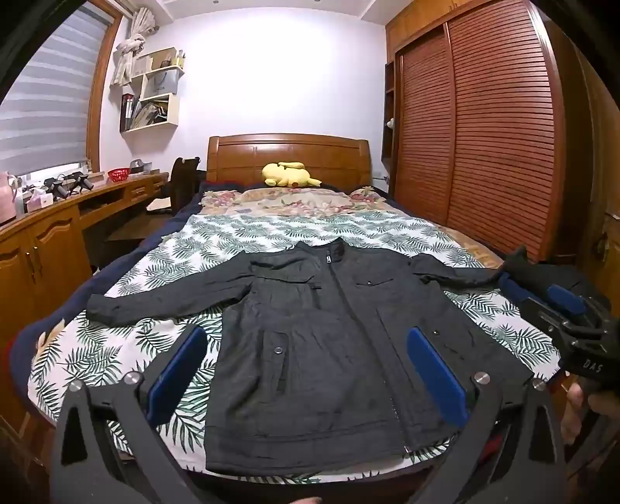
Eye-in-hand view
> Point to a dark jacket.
(x=326, y=349)
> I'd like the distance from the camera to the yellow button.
No yellow button in view, so I can't say.
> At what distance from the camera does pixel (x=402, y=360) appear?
33.1 cm.
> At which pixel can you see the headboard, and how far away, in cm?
(x=287, y=155), 190.4 cm
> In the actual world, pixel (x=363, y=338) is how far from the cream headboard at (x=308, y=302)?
There isn't a cream headboard in this view.
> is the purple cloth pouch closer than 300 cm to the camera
I can't answer that: there isn't a purple cloth pouch in the photo.
